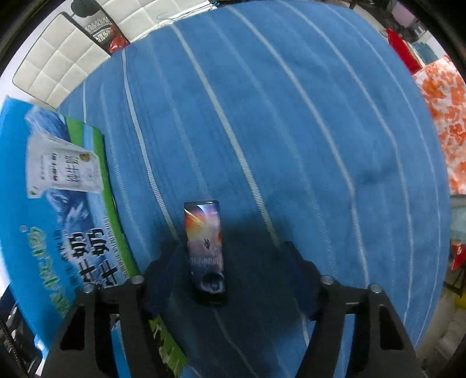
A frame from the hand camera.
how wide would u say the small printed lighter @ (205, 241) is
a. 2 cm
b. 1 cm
a.
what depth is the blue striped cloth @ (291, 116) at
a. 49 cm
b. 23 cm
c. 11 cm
c.
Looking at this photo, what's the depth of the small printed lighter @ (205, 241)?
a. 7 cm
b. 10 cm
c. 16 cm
b.
